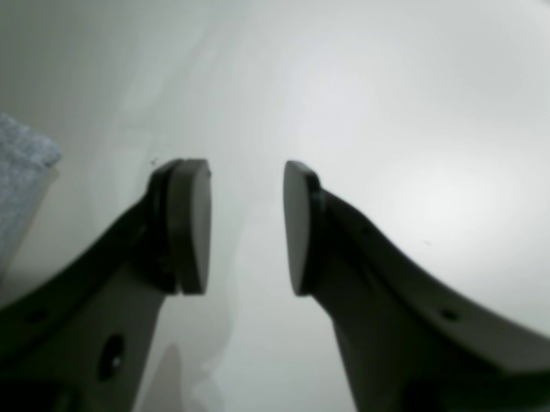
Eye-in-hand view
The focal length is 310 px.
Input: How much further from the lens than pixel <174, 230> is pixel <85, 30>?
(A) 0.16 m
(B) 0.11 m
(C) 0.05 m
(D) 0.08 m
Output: (A)
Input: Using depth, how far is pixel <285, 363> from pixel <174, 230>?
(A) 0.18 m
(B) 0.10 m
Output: (A)
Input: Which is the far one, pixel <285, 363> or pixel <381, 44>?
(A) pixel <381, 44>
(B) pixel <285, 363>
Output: (A)
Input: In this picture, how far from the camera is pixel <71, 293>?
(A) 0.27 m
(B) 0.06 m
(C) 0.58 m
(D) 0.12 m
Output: (B)
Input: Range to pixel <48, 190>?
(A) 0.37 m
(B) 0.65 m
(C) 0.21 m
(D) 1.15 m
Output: (C)
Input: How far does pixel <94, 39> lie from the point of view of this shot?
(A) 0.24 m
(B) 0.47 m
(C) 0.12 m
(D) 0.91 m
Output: (A)
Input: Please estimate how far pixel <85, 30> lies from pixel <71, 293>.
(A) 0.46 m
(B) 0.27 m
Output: (B)
